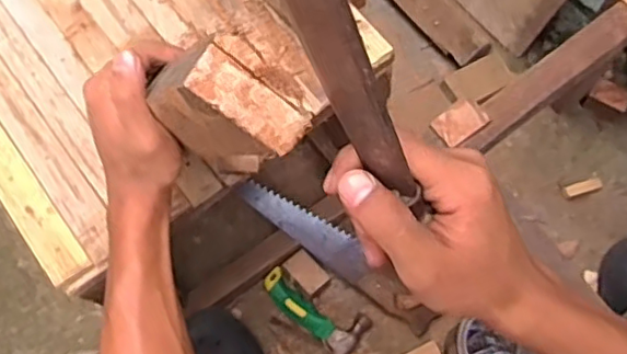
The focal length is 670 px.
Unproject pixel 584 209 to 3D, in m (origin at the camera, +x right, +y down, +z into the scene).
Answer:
(0.413, 0.050, 1.027)

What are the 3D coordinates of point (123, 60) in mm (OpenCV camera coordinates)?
(-117, -71, 414)

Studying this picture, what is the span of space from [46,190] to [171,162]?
0.225 meters

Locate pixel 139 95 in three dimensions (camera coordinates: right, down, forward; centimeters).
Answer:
(-10.7, -5.0, 41.4)

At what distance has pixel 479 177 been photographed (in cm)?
32.1

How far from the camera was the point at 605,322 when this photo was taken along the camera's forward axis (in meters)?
0.366

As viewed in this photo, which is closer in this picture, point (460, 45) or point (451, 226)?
point (451, 226)

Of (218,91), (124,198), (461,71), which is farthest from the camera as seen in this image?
(461,71)

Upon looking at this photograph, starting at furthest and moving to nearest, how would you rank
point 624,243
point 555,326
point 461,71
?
point 461,71, point 624,243, point 555,326

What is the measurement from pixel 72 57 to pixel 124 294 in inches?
12.50

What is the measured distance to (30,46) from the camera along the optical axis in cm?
66.6

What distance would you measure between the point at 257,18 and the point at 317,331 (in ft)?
1.573

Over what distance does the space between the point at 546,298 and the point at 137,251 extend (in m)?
0.258

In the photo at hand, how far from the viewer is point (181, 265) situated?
1004 mm

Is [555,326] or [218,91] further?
[555,326]

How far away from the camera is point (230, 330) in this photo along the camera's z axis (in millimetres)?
915

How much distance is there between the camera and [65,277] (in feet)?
1.954

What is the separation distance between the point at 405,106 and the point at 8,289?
67.2cm

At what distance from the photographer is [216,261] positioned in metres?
1.004

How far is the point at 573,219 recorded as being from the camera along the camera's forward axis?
1023 mm

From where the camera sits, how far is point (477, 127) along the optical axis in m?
0.747

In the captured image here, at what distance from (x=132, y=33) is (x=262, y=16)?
0.130 metres

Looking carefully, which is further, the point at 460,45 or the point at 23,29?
the point at 460,45
